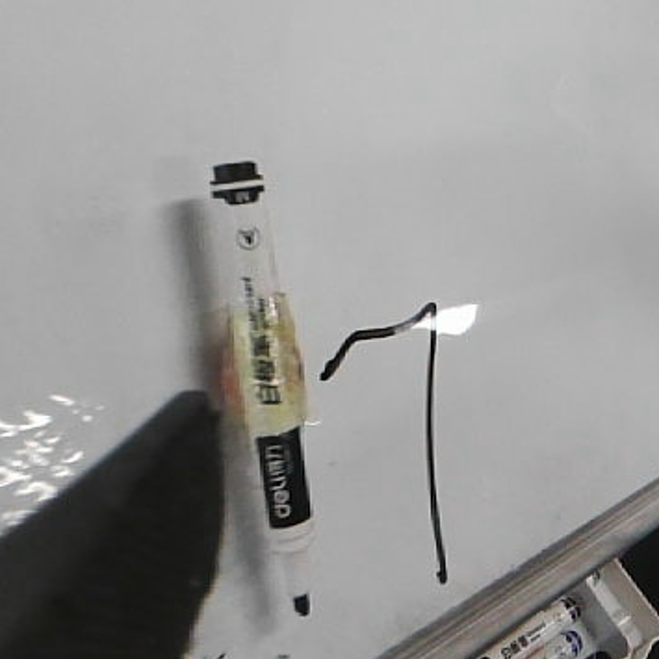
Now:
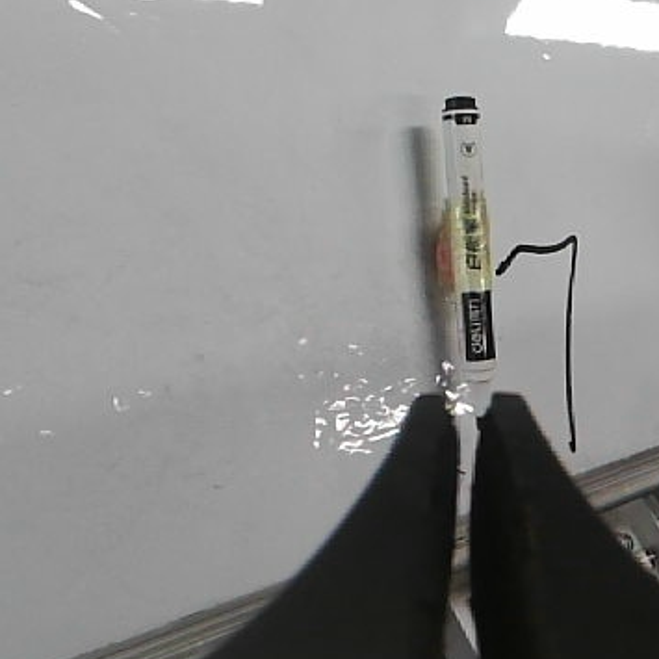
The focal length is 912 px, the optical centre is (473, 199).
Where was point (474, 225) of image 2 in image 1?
[265, 344]
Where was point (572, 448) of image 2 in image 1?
[442, 578]
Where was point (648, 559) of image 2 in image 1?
[568, 613]
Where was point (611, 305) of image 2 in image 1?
[487, 380]
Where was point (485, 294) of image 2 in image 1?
[290, 434]
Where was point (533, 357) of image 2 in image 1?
[380, 478]
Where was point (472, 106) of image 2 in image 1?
[252, 176]
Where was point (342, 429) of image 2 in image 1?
hidden
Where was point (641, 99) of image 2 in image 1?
[515, 109]
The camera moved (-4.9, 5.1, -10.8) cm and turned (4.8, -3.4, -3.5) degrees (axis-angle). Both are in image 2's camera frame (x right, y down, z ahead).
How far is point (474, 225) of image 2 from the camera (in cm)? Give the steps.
In image 1: (265, 344)
Lens distortion: small
Without the rotation = (265, 344) rotated by (-4.8, 3.4, 3.5) degrees = (308, 410)
Disparity in y = 410 - 225 = 185 px
Pixels from centre = 410 - 199 = 211 px
Depth = (focal length * move down - pixels from centre * move ahead) / disparity = (912 * 5.1 - 211 * (-10.8)) / 185 = (4651.2 - (-2278.8)) / 185 = 6930 / 185 = 37.5 cm
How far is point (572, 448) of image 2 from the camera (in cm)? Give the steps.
In image 1: (442, 578)
Lens distortion: small
Without the rotation = (442, 578) rotated by (-4.8, 3.4, 3.5) degrees = (470, 670)
Disparity in y = 670 - 448 = 222 px
Pixels from centre = 670 - 199 = 471 px
Depth = (focal length * move down - pixels from centre * move ahead) / disparity = (912 * 5.1 - 471 * (-10.8)) / 222 = (4651.2 - (-5086.8)) / 222 = 9738 / 222 = 43.9 cm
